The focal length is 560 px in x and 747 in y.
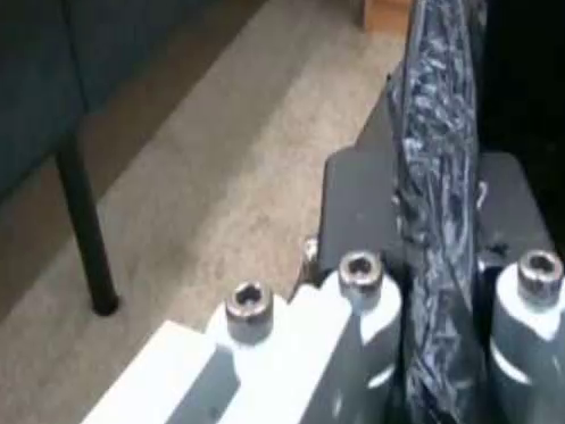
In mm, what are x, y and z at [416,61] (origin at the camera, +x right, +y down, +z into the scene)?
(27, -22, 107)

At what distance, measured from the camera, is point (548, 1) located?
0.17 meters

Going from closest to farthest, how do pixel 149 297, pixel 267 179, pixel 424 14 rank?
pixel 424 14
pixel 149 297
pixel 267 179

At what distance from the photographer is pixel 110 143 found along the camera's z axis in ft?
2.83

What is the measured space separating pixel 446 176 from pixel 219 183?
2.322 ft

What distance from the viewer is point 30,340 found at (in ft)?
2.12

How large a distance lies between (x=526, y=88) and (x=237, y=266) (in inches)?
20.94

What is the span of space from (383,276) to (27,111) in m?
0.45

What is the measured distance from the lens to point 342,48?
1.02m

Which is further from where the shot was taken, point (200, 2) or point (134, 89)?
point (134, 89)

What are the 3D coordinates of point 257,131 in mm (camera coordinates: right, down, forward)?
(-36, -94, 866)

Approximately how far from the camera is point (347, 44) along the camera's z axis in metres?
1.03

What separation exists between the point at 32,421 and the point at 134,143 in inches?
14.05

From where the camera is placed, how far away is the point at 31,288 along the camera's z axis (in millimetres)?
692

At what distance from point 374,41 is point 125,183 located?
0.50 metres

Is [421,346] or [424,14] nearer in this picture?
[421,346]

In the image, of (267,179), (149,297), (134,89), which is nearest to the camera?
(149,297)

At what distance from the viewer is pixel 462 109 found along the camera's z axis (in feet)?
0.34

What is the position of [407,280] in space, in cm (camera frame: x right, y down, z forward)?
(2.1, 0.9, 9.4)

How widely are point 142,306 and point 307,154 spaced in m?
0.29

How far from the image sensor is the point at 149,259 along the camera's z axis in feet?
2.33

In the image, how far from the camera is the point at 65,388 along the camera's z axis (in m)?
0.61

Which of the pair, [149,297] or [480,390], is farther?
[149,297]
